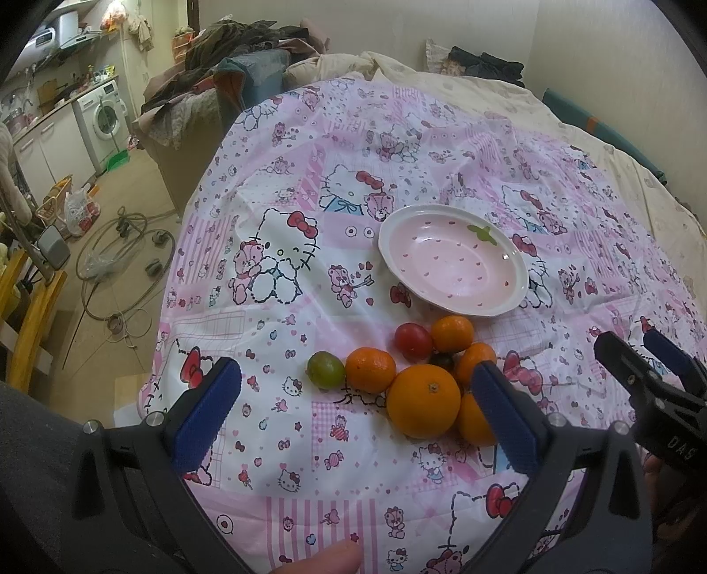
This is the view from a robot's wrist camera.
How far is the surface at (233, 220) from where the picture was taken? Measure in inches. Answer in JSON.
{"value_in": 13.0}
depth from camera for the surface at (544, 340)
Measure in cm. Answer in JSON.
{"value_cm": 26.1}
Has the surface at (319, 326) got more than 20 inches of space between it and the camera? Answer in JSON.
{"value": false}
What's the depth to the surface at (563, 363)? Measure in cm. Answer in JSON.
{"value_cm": 23.7}
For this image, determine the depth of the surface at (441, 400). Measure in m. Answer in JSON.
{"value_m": 0.189}
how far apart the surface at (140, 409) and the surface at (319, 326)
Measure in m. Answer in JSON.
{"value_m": 0.222}
